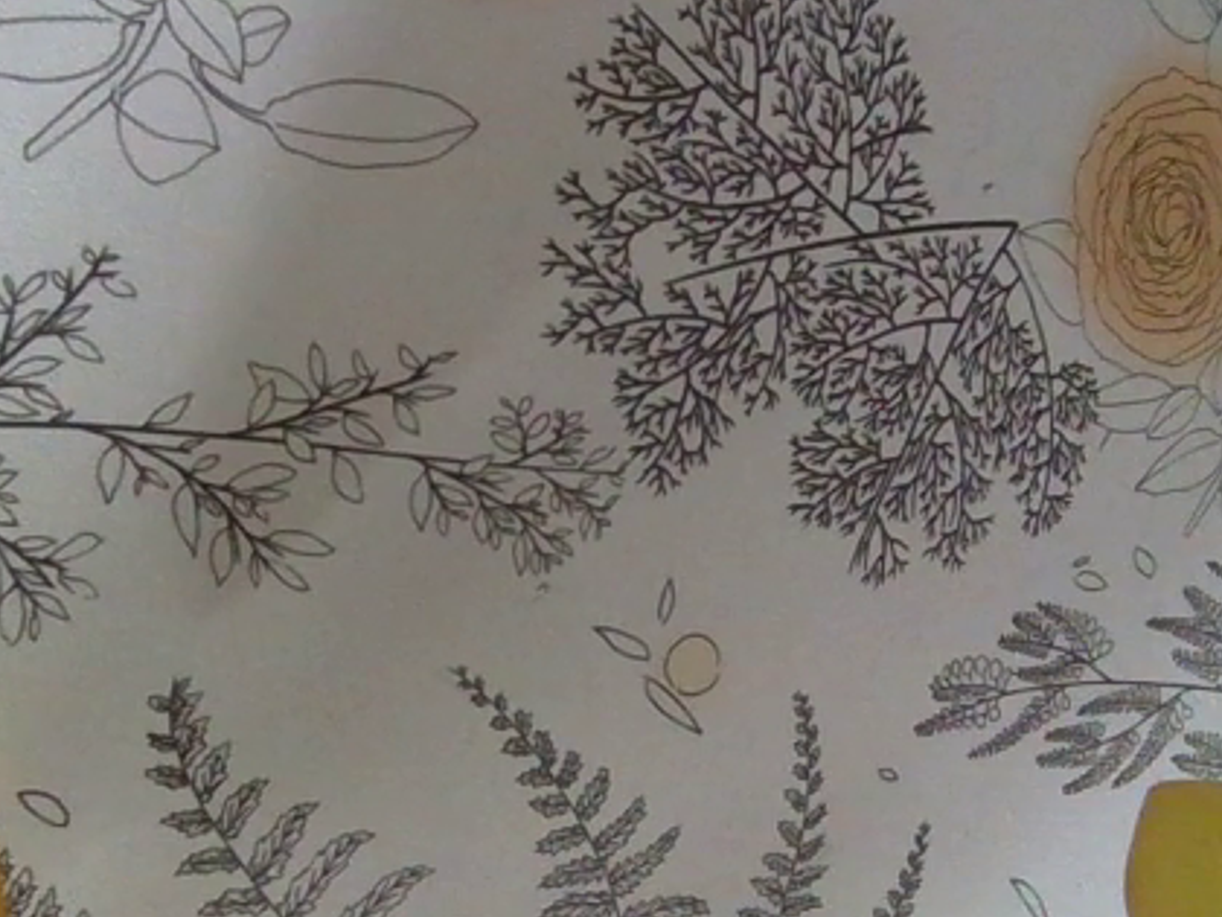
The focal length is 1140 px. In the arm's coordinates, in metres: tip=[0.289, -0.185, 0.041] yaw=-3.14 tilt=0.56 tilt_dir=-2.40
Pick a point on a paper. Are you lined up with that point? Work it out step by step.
Paper: pixel (333, 280)
Going straight down, the gripper lands at: (450, 748)
Error right in the picture ≈ -0.012 m
Error up in the picture ≈ 0.048 m
Picture right, in the arm's axes = (cos(yaw), sin(yaw)) = (cos(-3.14), sin(-3.14)) = (-1.000, -0.002)
Picture up, in the arm's axes = (-sin(yaw), cos(yaw)) = (0.002, -1.000)
Move = error right × picture right + error up × picture up = -0.012 × (-1.000, -0.002) + 0.048 × (0.002, -1.000) = (0.012, -0.048) m
Goal = tip + move = (0.289, -0.185) + (0.012, -0.048) = (0.301, -0.233) m
Length of the move = √(0.012² + (-0.048)²) = 0.049 m
Lined up (within 0.02 m)? 0.049 ≥ 0.02, so no
